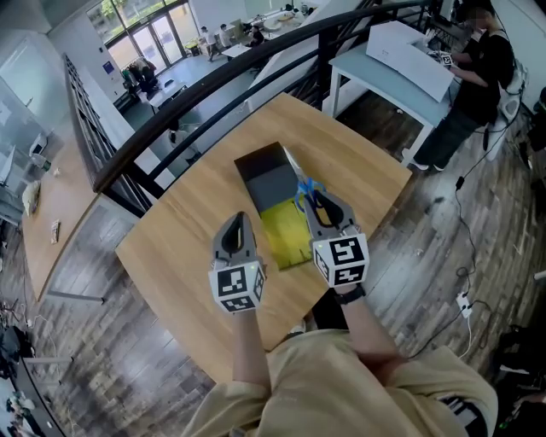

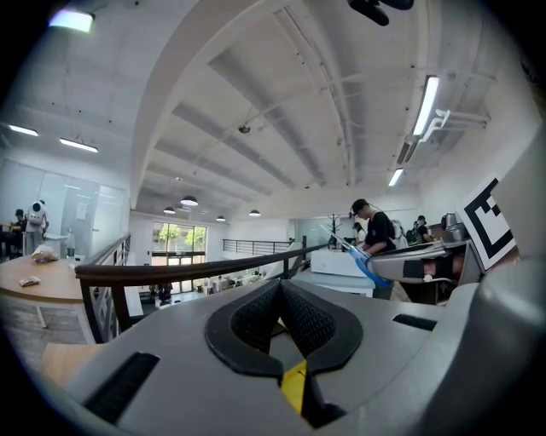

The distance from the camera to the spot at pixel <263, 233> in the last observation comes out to 6.39 meters.
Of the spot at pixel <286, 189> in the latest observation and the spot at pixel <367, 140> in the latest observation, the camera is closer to the spot at pixel <367, 140> in the latest observation.
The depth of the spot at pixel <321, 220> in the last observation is 5.54 meters.
